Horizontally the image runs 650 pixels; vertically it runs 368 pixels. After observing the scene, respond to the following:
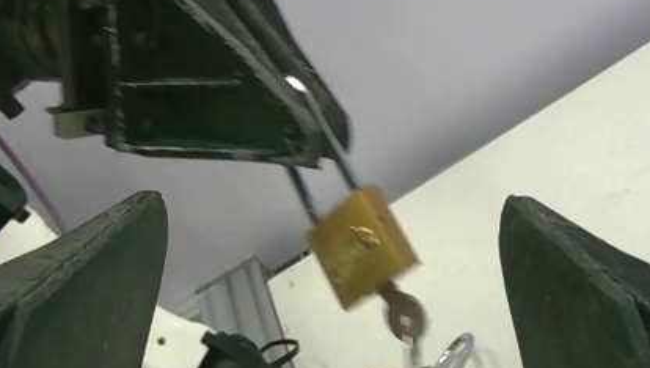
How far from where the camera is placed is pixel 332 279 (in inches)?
7.78

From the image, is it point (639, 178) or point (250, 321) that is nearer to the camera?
point (639, 178)

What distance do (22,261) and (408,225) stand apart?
734 millimetres

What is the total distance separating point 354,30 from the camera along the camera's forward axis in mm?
788

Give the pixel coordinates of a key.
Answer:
(404, 312)

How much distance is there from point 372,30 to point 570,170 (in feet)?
0.912

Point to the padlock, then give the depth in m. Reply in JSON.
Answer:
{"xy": [363, 244], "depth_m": 0.189}

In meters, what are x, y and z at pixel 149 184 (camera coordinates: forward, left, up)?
(0.815, 0.206, 0.000)

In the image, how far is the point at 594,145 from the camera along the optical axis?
0.773 metres

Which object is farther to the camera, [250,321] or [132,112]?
[250,321]

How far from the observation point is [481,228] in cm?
76.3

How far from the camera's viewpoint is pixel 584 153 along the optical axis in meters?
0.772

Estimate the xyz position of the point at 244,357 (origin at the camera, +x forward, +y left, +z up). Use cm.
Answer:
(59.6, 6.8, -14.6)

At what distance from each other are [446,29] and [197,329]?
46.3 centimetres

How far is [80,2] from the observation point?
9.17 inches

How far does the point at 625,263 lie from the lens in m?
0.101

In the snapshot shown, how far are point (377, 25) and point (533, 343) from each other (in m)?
0.703

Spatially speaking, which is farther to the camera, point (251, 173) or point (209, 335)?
point (251, 173)

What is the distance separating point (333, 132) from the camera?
202 mm
